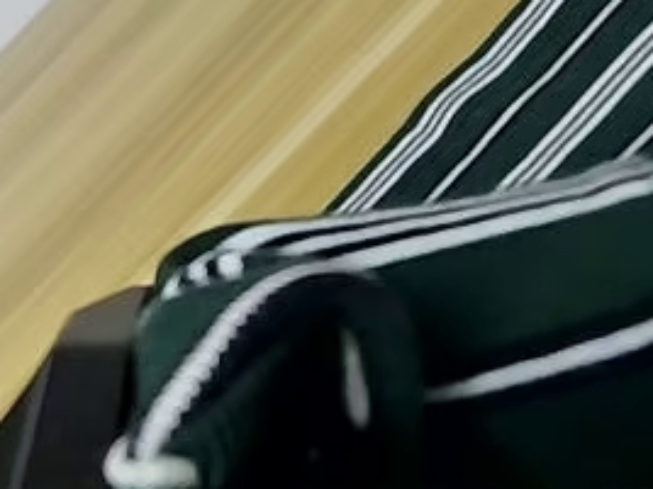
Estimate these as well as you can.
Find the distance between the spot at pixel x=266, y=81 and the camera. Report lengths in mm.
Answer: 315
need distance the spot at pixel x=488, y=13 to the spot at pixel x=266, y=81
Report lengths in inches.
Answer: 3.6
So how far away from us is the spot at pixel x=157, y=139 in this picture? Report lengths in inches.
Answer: 13.3
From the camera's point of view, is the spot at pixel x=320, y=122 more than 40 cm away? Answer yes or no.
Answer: No
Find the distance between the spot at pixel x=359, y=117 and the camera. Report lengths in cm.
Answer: 27.4
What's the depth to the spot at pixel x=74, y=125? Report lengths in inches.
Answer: 15.6
